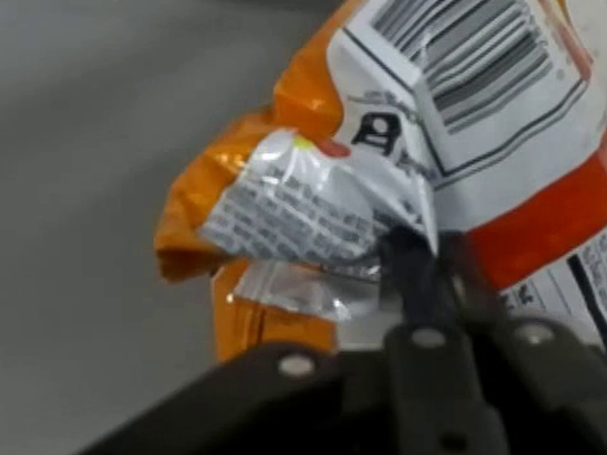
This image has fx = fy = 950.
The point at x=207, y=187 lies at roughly 17 cm from the camera.
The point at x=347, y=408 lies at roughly 12 cm from the camera.
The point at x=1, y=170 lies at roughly 28 cm from the camera.
